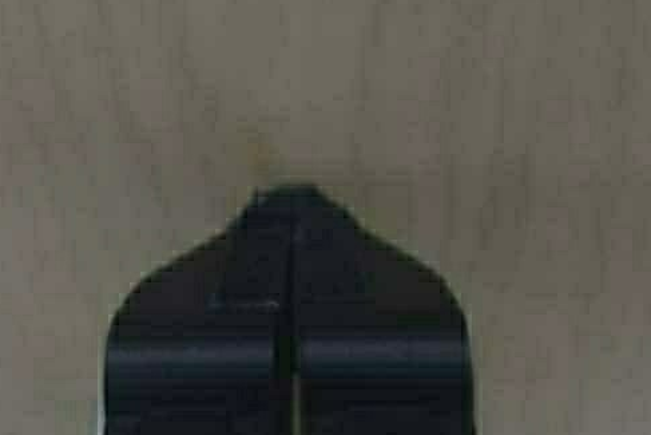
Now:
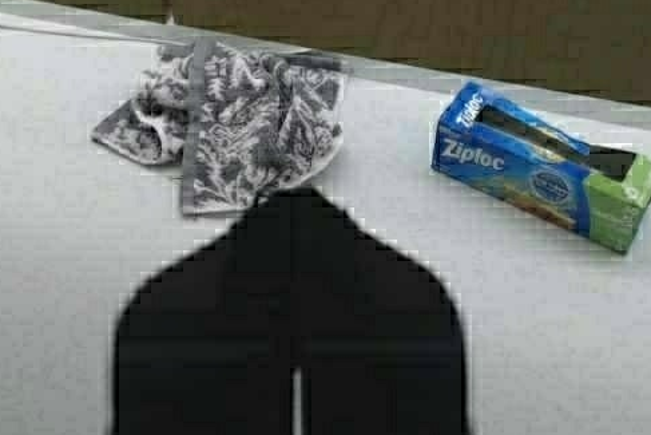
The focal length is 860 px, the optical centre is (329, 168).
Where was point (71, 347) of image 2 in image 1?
out of view
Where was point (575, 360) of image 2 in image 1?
out of view
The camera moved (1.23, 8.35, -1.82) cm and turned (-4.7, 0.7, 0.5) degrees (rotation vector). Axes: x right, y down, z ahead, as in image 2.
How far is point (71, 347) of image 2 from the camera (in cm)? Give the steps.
Same point in image 1: out of view, so can't triangulate
Estimated depth ~ 65.7 cm
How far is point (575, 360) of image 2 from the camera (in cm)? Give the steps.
Same point in image 1: out of view, so can't triangulate
Estimated depth ~ 64.1 cm
